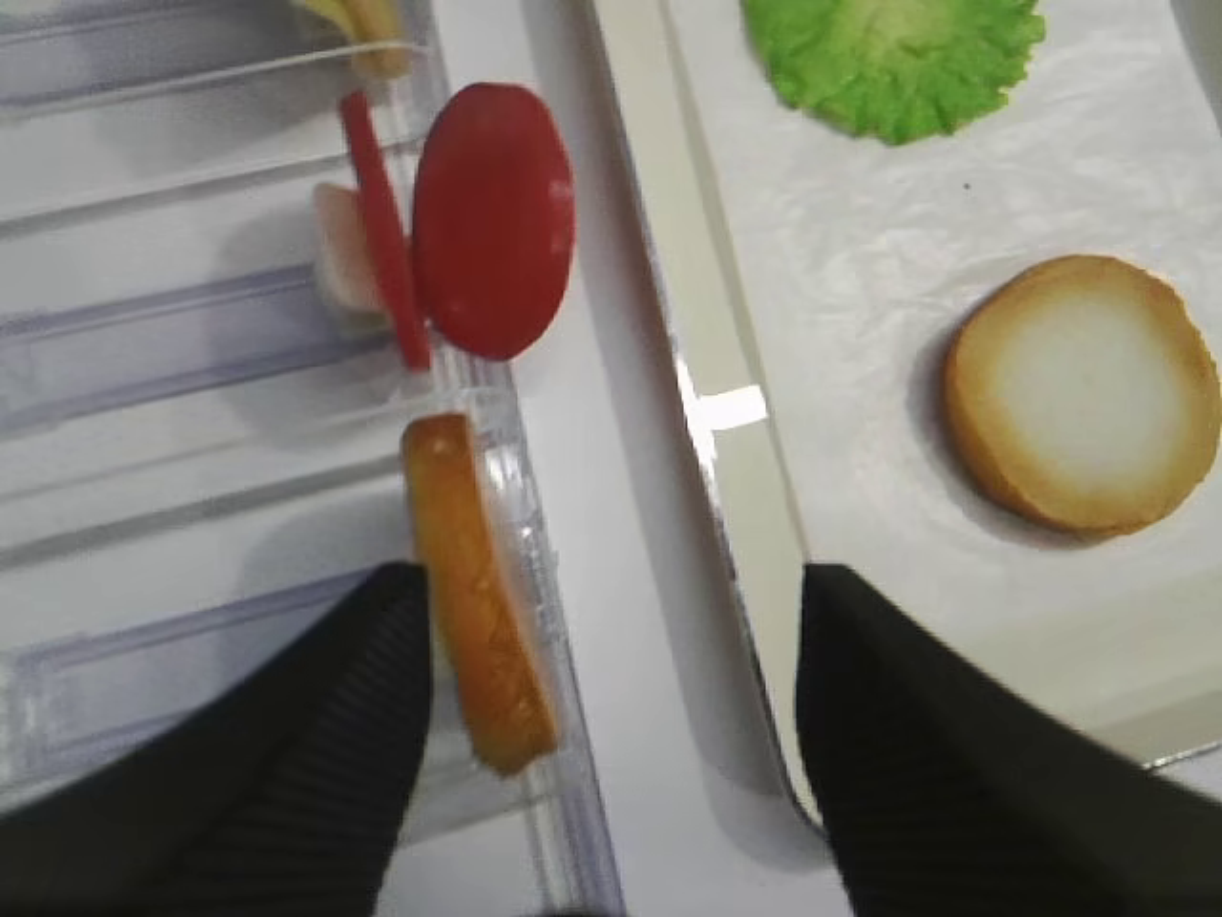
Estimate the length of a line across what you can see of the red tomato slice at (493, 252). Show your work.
Real size ~ 8.2 cm
Edges: (493, 85), (493, 358)
Size in pixels = 358 - 85 = 273 px
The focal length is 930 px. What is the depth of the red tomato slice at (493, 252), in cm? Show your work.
Depth = focal length * real size / size in pixels = 930 * 8.2 / 273 = 27.9 cm
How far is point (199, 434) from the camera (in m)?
0.313
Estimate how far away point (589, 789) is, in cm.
29.9
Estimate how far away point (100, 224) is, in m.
0.325
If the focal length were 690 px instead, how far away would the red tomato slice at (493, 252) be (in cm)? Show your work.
Depth = focal length * real size / size in pixels = 690 * 8.2 / 273 = 20.7 cm
